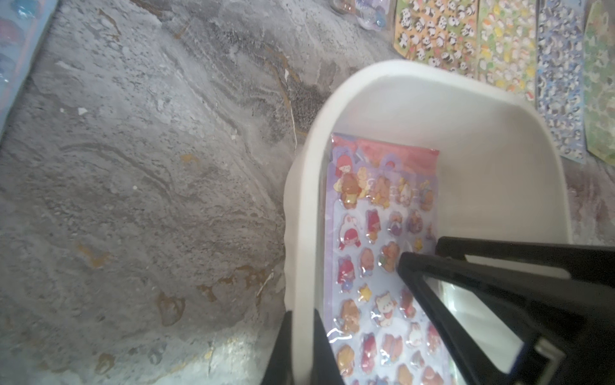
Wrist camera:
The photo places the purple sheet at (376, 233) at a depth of 13.6 cm.
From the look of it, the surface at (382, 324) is 13.2 cm from the camera.
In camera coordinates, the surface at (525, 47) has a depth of 23.4 cm.
